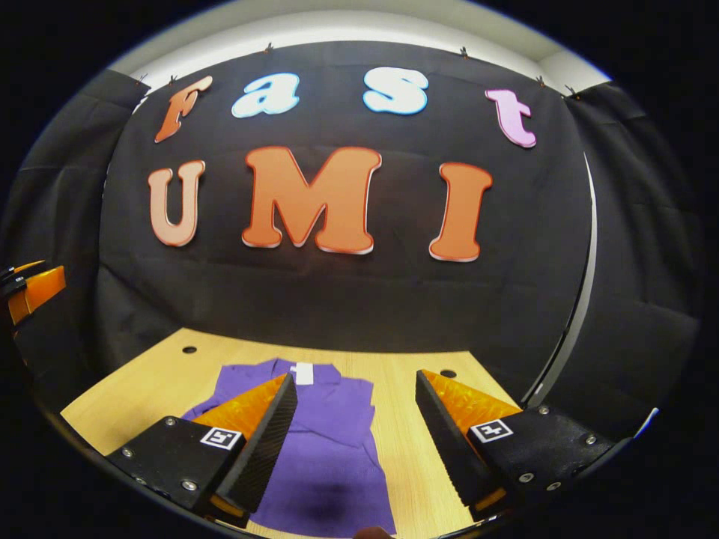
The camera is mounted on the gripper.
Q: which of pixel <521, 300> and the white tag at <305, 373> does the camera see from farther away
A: pixel <521, 300>
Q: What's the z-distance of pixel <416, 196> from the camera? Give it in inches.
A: 22.7 in
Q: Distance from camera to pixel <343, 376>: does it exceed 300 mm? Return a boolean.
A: true
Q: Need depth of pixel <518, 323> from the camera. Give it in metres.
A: 0.708 m
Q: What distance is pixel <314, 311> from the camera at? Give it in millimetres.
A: 686 mm
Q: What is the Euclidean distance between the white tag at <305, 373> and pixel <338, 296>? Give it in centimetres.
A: 26.2 cm
